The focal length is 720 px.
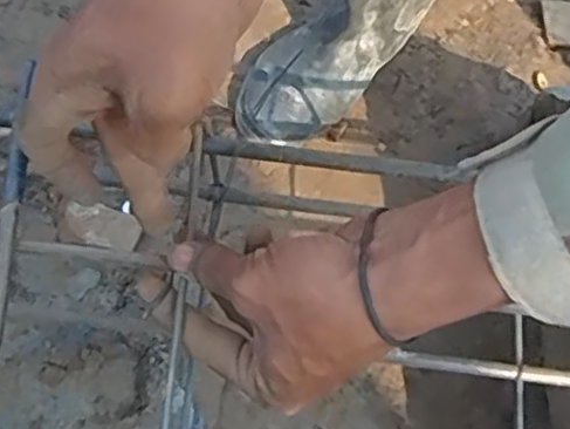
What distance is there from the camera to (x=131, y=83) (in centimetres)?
26.8

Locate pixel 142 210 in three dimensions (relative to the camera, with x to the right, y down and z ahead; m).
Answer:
(-0.073, -0.002, 0.364)

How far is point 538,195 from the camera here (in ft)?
0.886

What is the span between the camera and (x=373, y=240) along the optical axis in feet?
1.029

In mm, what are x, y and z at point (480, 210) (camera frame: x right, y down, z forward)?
(73, -2, 285)

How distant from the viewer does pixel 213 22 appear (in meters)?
0.272

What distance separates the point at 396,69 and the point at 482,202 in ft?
1.884

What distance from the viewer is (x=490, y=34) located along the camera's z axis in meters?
0.857

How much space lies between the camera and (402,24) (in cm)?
73.3

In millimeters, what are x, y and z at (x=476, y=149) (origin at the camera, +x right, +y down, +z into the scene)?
(198, -69, 778)

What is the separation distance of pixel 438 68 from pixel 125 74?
621 mm

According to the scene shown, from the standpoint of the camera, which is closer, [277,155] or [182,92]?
[182,92]

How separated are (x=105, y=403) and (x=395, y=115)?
1.396 feet

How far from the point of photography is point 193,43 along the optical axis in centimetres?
26.5

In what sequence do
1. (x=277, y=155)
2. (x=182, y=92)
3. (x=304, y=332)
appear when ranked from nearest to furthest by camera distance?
(x=182, y=92) → (x=304, y=332) → (x=277, y=155)

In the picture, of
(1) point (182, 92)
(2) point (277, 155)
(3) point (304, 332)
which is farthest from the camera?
(2) point (277, 155)

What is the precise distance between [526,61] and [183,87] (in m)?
0.658

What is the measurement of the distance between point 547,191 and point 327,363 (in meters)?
0.115

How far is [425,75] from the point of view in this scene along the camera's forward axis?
2.722 feet

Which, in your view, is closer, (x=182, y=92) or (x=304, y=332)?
(x=182, y=92)

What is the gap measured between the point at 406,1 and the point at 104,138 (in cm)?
45.3

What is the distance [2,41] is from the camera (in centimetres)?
77.9
